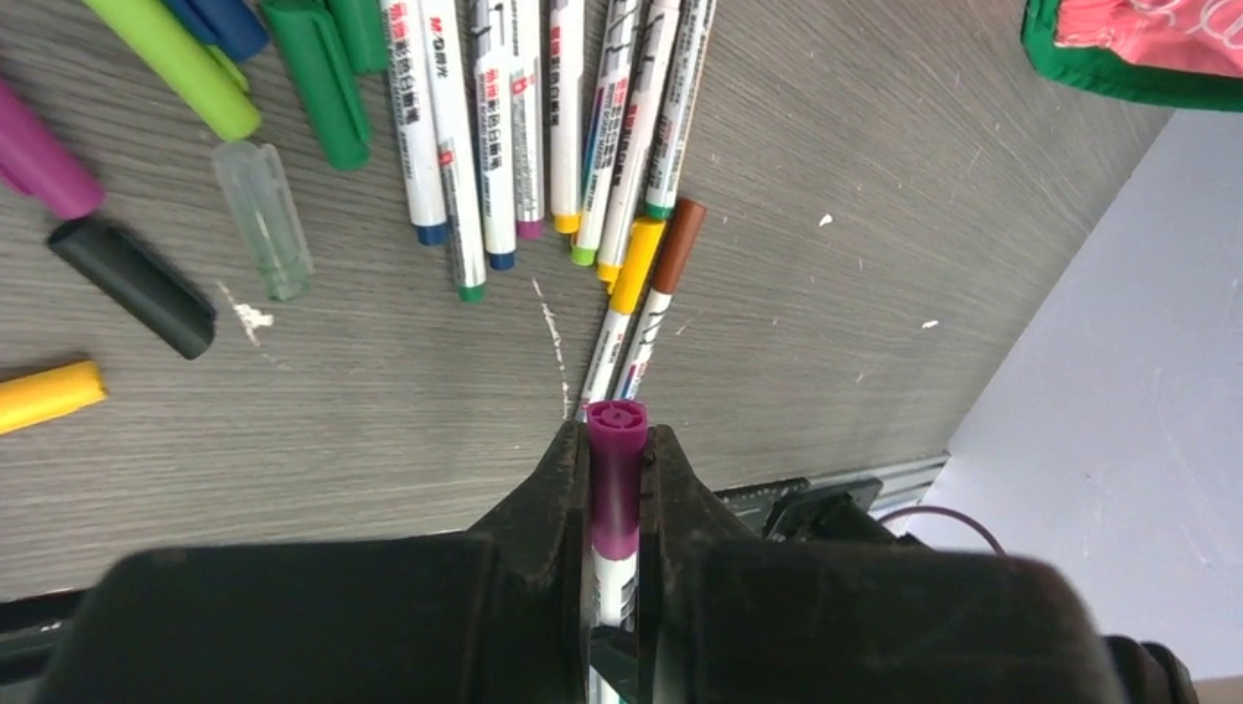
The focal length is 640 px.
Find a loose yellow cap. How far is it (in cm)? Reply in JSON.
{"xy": [44, 396], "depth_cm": 15.5}
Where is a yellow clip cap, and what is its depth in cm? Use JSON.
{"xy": [635, 272], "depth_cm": 25.9}
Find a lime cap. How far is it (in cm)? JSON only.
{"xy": [176, 66], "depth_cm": 13.7}
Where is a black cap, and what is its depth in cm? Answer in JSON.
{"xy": [132, 288], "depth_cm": 15.3}
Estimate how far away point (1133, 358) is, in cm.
66.4
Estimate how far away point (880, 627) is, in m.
0.031
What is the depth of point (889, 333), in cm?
47.9
